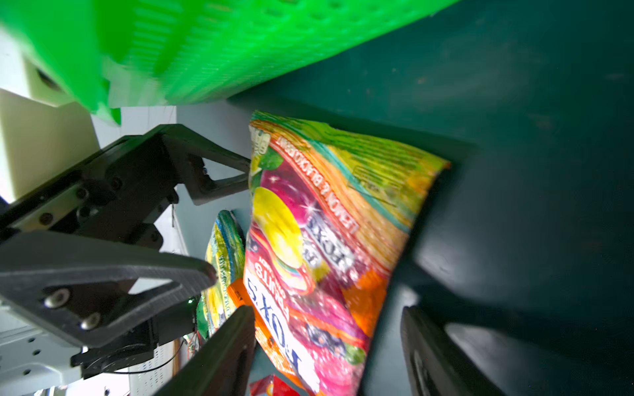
I want to know how far the surface at (410, 88) is from the surface at (375, 116). (in millimetres) Just the number.
Answer:
18
Checking: how far is the surface at (375, 116) from my camera right now (millimetres)? Just the number.
Answer:
103
Taking 100mm as the threshold, is the surface at (546, 261) beyond it from the camera?
Answer:
No
